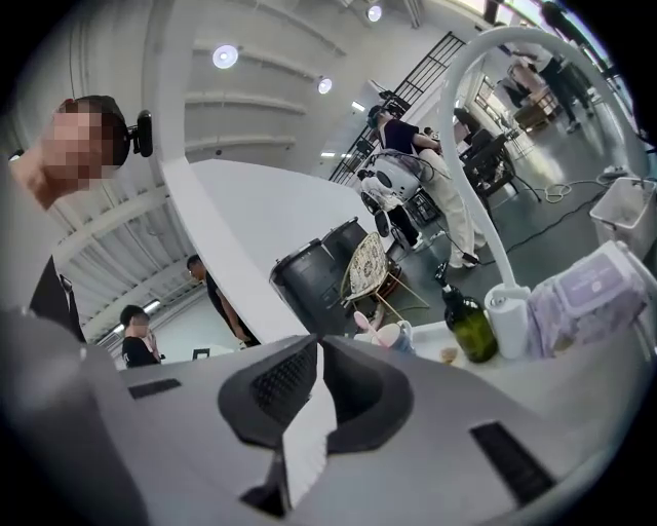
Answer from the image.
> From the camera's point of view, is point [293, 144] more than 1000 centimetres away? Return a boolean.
false
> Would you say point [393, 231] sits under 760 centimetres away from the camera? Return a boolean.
true
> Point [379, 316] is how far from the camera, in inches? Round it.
55 inches
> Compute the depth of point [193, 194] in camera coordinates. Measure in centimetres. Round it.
93 centimetres
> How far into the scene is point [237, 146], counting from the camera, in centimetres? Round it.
418 centimetres
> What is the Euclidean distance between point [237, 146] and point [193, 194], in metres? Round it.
5.03 metres
